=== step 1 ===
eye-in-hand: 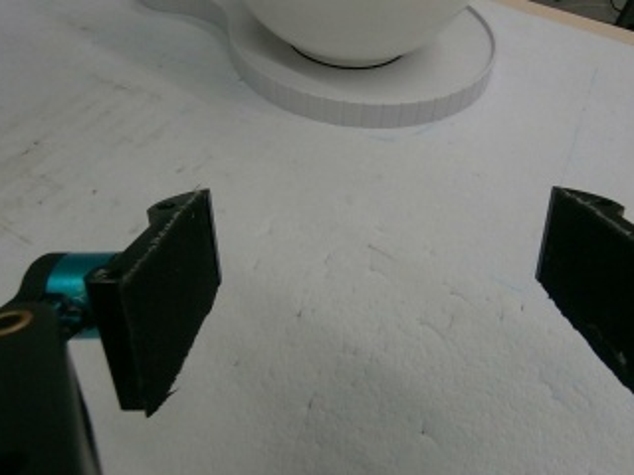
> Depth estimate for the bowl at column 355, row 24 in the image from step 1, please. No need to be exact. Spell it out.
Twenty centimetres
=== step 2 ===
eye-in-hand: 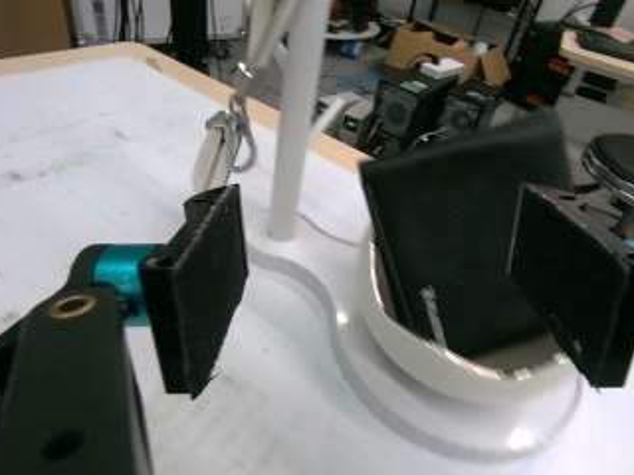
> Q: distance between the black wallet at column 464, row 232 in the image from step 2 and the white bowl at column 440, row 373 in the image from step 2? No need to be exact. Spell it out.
Seven centimetres
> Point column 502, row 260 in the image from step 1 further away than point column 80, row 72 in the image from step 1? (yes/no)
No
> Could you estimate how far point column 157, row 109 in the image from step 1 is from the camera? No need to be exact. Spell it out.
Twenty-three centimetres
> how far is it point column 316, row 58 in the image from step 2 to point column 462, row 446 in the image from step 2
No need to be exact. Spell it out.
Twenty-three centimetres
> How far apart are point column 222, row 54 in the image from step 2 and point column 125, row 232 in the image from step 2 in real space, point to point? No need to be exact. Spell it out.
Two hundred twenty-seven centimetres
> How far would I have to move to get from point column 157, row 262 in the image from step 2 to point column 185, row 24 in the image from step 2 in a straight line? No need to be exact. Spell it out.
One hundred seventy-three centimetres
